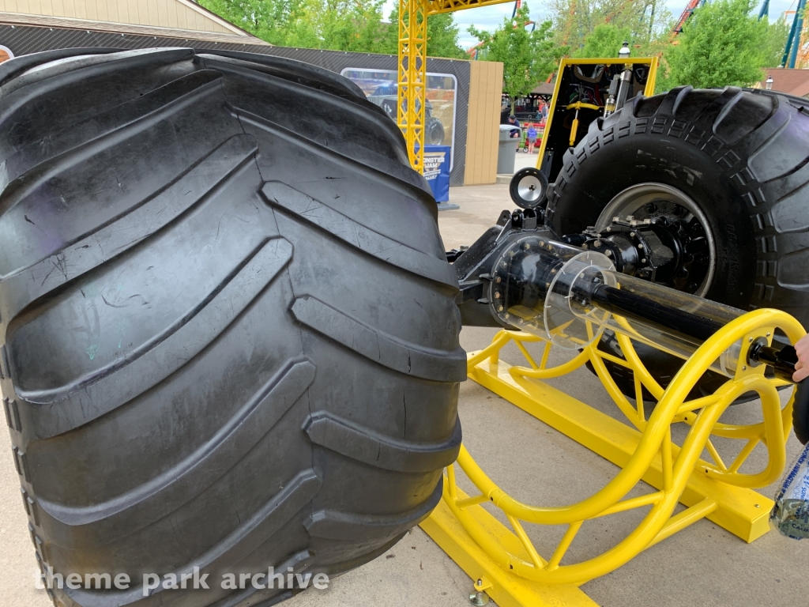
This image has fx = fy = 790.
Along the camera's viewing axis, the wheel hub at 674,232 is 3.4 meters out.
